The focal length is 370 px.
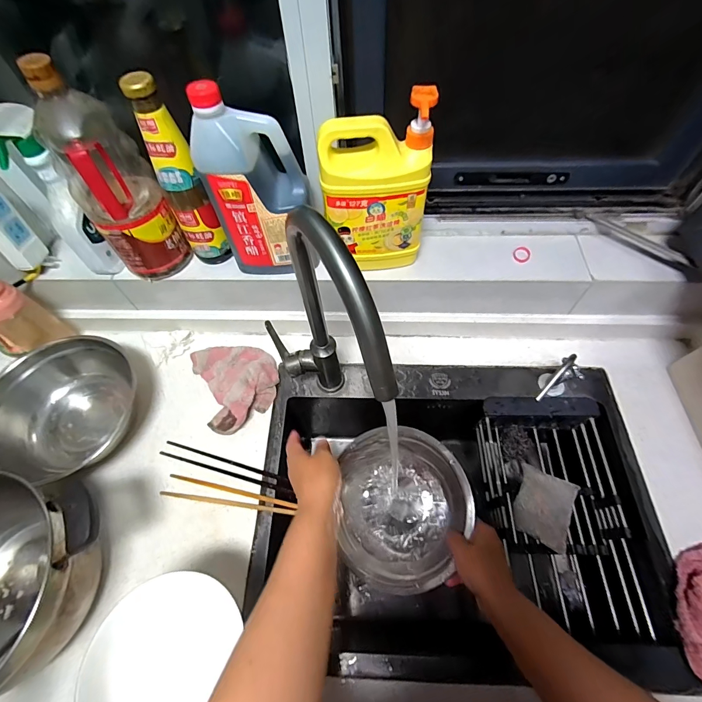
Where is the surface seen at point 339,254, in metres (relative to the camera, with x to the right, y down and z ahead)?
(-0.008, -0.071, 0.270)

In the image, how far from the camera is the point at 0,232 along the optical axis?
1.774 feet

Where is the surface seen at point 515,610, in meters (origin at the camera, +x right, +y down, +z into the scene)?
(0.167, 0.262, 0.372)

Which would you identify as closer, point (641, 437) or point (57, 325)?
point (641, 437)

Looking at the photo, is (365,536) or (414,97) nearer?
(414,97)

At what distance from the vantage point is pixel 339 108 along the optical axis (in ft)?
1.63

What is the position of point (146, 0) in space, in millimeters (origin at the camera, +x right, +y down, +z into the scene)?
(-861, -1476, 1547)

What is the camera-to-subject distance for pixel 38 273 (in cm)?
61.0

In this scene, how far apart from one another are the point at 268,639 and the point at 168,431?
1.342 ft

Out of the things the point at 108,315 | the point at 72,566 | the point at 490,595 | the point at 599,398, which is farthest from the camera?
the point at 108,315

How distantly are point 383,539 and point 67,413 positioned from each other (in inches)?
22.52

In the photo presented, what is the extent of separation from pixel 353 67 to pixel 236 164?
0.679 feet

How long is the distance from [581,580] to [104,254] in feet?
2.91

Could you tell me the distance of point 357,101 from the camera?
52.1 centimetres

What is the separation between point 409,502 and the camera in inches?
21.63

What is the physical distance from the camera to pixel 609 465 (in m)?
0.57

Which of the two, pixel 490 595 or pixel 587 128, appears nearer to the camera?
pixel 490 595

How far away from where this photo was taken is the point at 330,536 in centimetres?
36.9

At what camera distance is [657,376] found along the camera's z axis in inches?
24.54

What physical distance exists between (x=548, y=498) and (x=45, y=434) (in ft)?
2.72

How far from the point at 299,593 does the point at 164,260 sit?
51.8 centimetres

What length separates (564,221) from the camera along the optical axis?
0.61m

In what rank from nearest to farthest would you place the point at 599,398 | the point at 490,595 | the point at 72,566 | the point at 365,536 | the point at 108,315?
the point at 490,595
the point at 72,566
the point at 365,536
the point at 599,398
the point at 108,315
